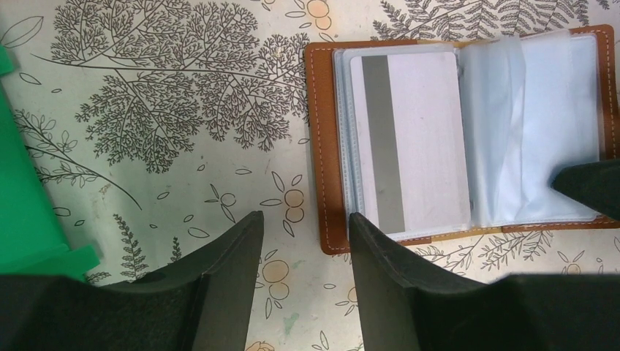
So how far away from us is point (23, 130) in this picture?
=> About 13.5 centimetres
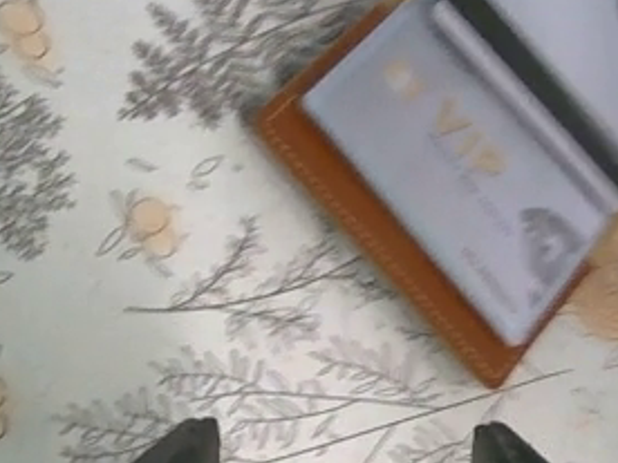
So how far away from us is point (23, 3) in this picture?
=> About 25.7 centimetres
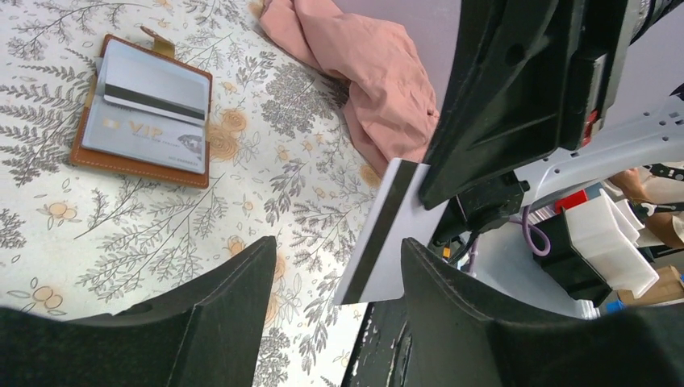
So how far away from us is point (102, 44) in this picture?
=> About 32.7 centimetres
